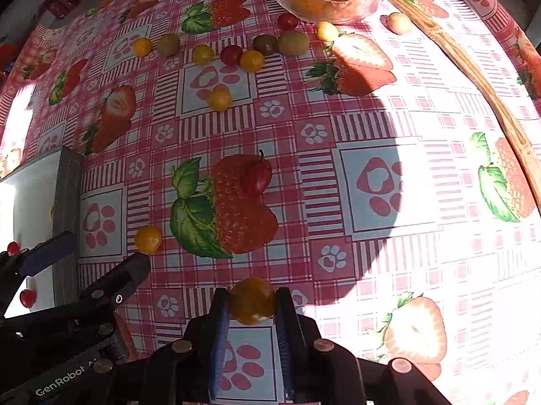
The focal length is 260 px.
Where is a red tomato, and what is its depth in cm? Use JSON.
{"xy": [286, 20], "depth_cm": 18.7}
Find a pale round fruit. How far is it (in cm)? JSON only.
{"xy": [293, 43], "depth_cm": 17.7}
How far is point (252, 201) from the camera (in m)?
0.187
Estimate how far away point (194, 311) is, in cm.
18.7
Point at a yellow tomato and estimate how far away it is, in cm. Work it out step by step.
Location: (253, 296)
Opposite edges: (252, 277), (252, 324)
Size in the image = 324 - 277 = 47 px
Physical size ≈ 2.2 cm
Distance from the camera = focal length × physical size / size in the image = 260 × 2.2 / 47 = 12.2 cm
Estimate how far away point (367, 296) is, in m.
0.160
